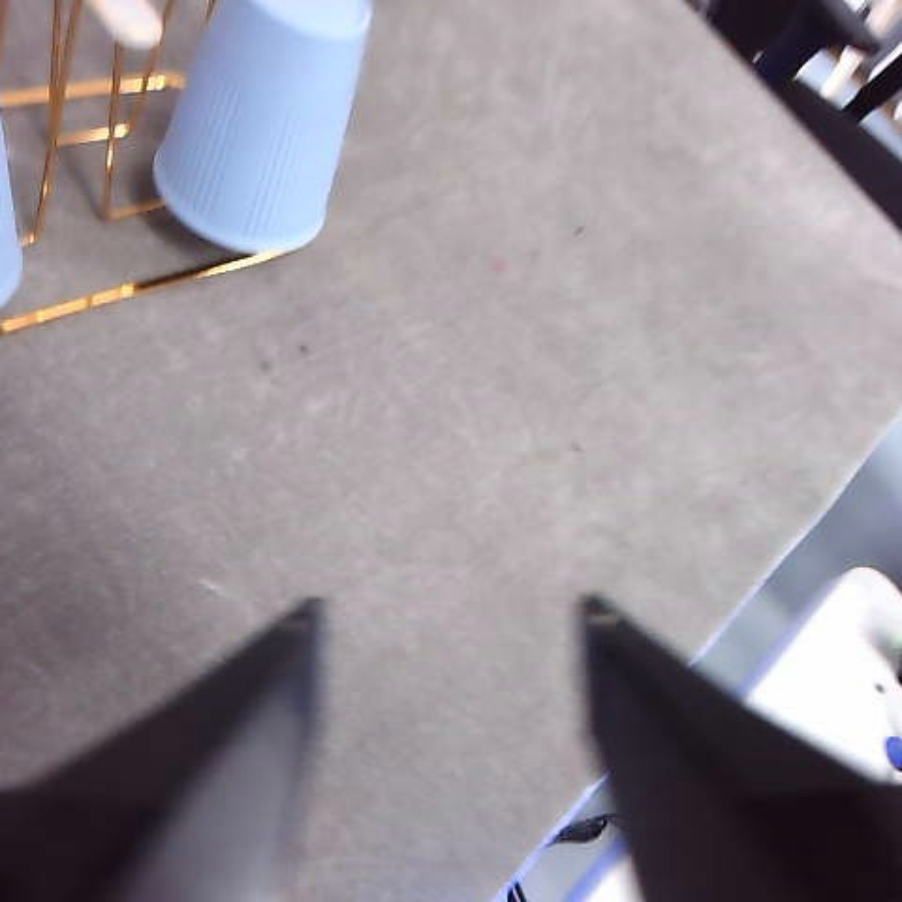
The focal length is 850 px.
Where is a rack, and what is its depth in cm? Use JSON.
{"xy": [79, 299], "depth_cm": 40.4}
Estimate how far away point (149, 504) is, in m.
0.368
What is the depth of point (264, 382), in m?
0.424
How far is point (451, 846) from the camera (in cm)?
35.3
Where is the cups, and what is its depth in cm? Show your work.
Position in the image: (265, 113)
Edges: (179, 95), (343, 136)
Apparent size = sqrt((343 - 179)^2 + (136 - 95)^2) = 169 px
Real size ≈ 7.5 cm
Distance from the camera = focal length * real size / apparent size = 850 * 7.5 / 169 = 37.7 cm
